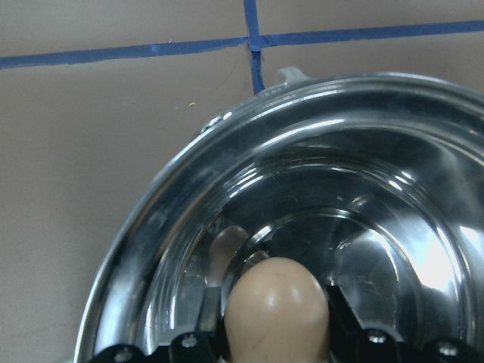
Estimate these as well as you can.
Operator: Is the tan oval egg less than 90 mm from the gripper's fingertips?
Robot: yes
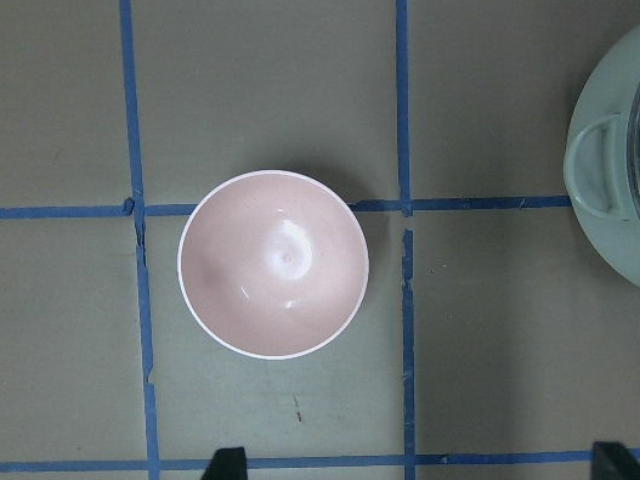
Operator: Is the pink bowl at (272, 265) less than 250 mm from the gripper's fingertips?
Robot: no
